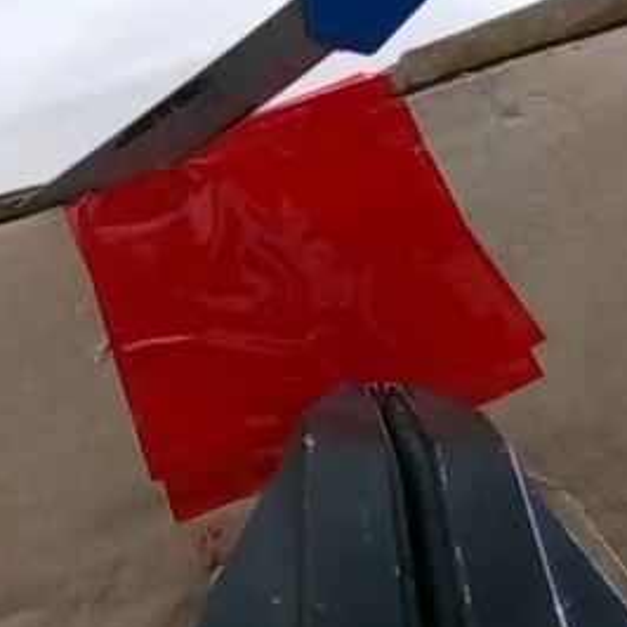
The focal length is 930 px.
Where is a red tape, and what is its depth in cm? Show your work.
Location: (269, 274)
Endpoints: (116, 358), (465, 222)
Size in pixels = sqrt((465 - 116)**2 + (358 - 222)**2) = 375 px
Actual size ~ 5.0 cm
Distance = focal length * actual size / size in pixels = 930 * 5.0 / 375 = 12.4 cm
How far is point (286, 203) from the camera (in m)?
0.13
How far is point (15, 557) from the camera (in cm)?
10.2
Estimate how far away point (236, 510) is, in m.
0.10
